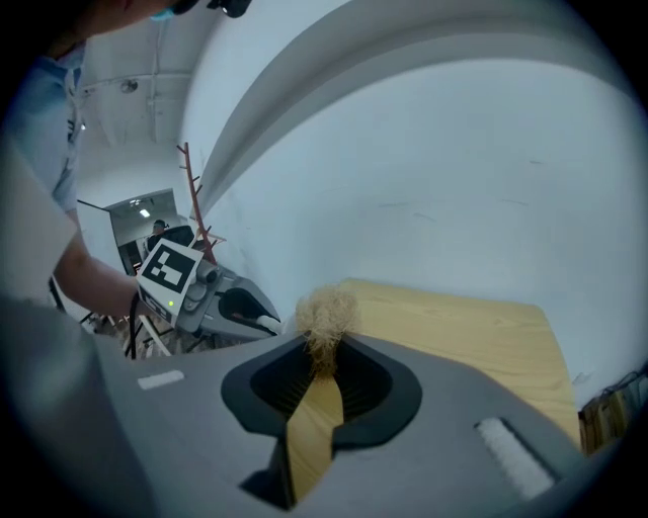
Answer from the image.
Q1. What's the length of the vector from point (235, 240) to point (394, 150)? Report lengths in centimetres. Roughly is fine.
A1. 129cm

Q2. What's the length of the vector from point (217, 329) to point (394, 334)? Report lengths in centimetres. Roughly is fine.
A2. 31cm

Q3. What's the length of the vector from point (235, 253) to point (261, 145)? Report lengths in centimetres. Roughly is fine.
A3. 103cm

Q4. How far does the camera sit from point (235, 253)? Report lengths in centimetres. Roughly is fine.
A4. 131cm

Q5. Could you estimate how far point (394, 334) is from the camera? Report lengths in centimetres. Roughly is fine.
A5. 28cm

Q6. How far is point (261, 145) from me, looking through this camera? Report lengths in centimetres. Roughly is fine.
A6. 59cm

